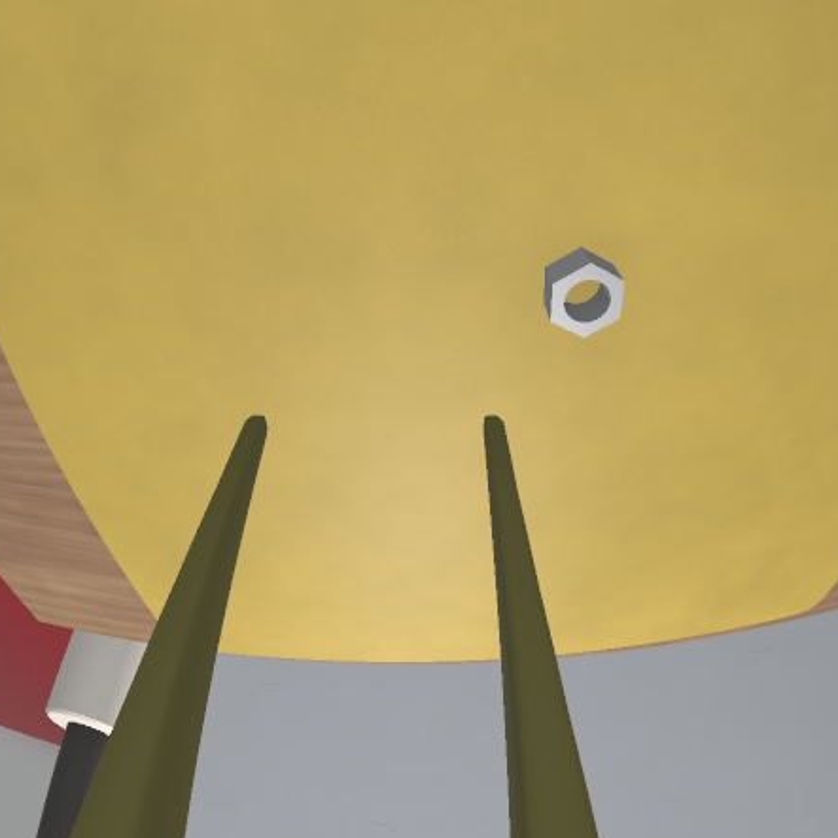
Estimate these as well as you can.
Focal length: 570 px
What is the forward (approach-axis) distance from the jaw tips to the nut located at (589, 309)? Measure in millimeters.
around 56 mm
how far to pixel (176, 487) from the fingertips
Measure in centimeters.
around 13.4 cm
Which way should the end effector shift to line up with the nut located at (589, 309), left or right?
right
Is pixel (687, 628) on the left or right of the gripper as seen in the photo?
right
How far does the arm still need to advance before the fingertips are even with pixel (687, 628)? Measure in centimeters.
around 5.7 cm
